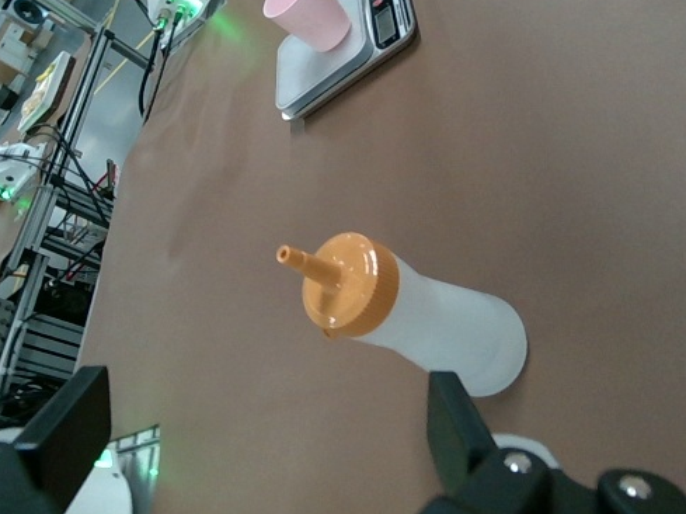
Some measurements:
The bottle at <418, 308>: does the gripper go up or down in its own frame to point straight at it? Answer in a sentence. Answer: For pointing at the bottle at <418, 308>, the required vertical shift in the end effector's frame is down.
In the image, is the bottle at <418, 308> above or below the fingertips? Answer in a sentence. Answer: The bottle at <418, 308> appears above the fingertips in the image.
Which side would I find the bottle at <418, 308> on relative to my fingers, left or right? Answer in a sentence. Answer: With respect to the fingers, the bottle at <418, 308> is located on the right.
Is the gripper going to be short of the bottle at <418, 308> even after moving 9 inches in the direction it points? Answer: No.
